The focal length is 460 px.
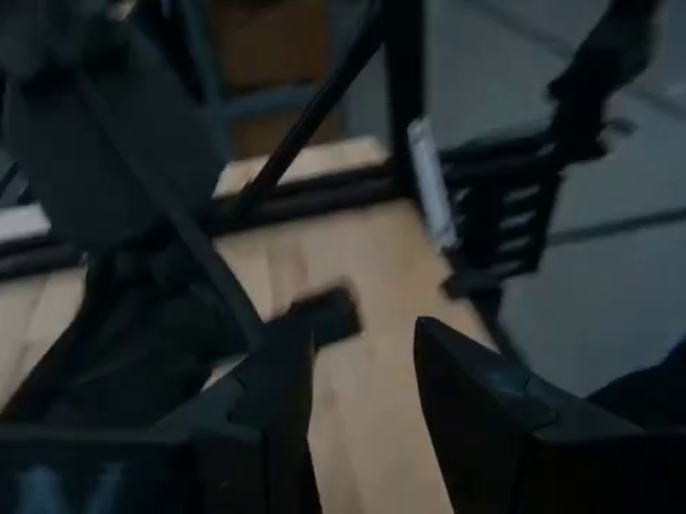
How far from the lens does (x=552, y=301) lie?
5.394 feet

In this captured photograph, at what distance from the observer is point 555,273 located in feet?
5.729

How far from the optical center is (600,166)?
2.253m

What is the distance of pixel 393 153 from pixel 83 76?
47.8cm

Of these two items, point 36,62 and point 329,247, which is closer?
point 36,62

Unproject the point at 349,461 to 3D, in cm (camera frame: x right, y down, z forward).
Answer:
(0.5, 16.4, 36.8)

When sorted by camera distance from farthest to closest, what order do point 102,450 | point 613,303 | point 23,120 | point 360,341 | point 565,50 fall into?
point 565,50, point 613,303, point 360,341, point 23,120, point 102,450

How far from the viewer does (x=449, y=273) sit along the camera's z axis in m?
0.517

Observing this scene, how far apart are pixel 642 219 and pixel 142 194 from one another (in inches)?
86.81

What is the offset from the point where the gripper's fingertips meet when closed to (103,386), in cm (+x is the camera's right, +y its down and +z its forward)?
(-9.6, 2.8, 5.8)

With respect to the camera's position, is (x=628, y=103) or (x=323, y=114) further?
(x=628, y=103)

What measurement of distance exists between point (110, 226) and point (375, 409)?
1.001 feet

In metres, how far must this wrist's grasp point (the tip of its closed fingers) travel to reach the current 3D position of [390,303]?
0.386

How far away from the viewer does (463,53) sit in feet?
11.172

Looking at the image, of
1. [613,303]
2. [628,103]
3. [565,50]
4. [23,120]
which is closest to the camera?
[23,120]

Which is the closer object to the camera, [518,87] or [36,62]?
[36,62]

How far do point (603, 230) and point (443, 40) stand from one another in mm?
2373

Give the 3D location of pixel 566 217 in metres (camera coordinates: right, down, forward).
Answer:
(0.948, -0.167, 1.990)

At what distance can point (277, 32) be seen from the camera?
2072mm

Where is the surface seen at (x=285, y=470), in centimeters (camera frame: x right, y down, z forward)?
(-0.9, 3.3, 7.0)

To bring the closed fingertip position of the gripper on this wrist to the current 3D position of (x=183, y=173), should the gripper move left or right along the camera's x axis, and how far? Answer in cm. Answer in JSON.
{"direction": "left", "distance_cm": 6.4}

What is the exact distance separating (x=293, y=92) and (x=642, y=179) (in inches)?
65.94

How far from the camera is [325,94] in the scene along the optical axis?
0.525 metres

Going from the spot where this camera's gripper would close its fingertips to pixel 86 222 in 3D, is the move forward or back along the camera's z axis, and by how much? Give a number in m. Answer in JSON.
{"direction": "forward", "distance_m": 0.041}

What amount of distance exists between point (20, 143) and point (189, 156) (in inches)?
2.09

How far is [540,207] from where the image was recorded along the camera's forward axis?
2.208 feet

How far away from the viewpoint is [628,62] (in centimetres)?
54.8
